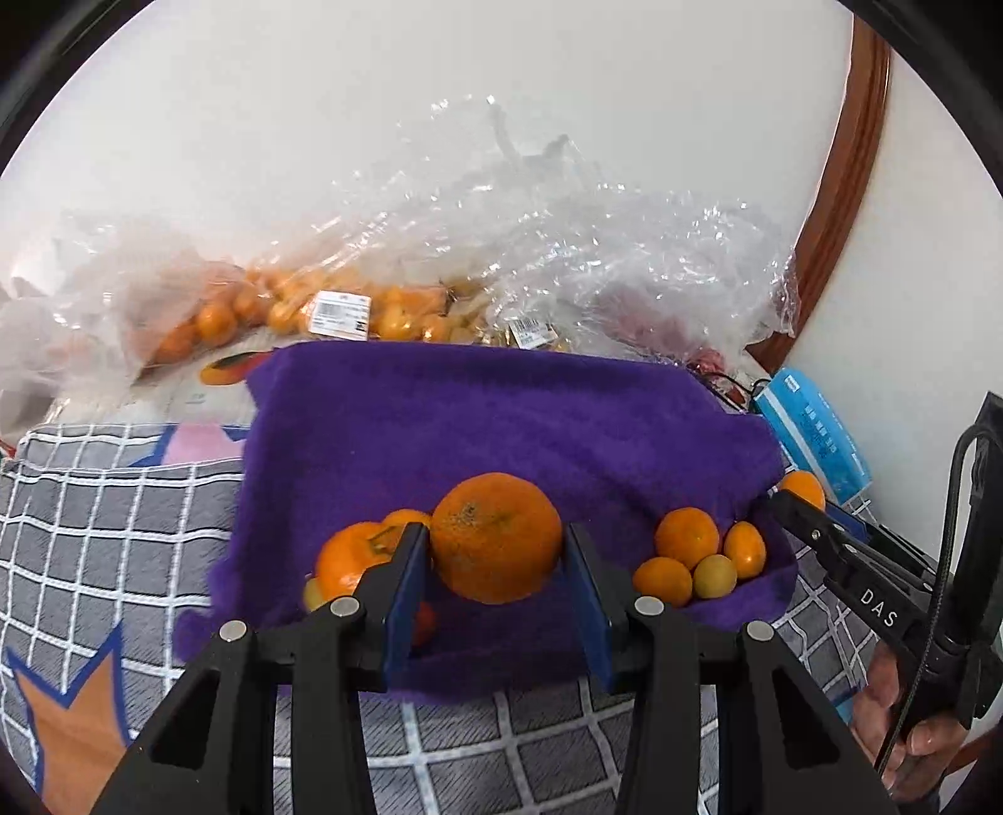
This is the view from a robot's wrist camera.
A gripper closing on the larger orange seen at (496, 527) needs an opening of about 39 mm.
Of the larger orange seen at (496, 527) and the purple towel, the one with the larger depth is the purple towel.
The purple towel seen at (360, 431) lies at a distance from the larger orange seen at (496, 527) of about 156 mm.
